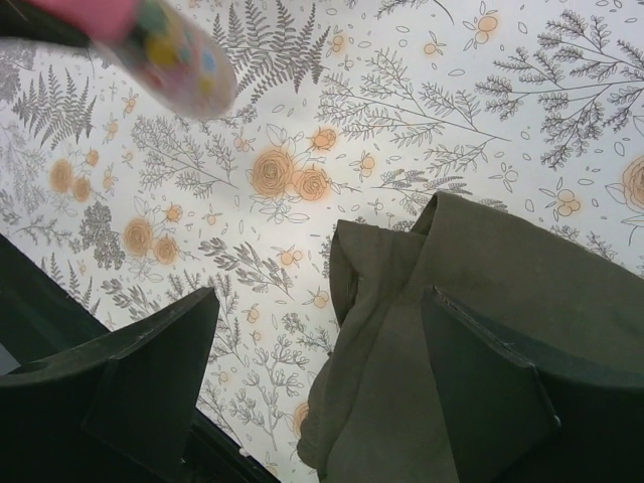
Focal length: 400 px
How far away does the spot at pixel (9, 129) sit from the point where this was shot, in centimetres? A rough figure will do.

51 centimetres.

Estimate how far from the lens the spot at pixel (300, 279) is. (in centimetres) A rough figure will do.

34 centimetres.

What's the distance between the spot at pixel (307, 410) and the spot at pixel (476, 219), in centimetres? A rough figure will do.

21 centimetres.

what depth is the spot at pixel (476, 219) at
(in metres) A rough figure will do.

0.25 metres.

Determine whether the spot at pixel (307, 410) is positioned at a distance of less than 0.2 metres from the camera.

No.

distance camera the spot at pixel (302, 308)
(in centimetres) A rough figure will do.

34 centimetres.

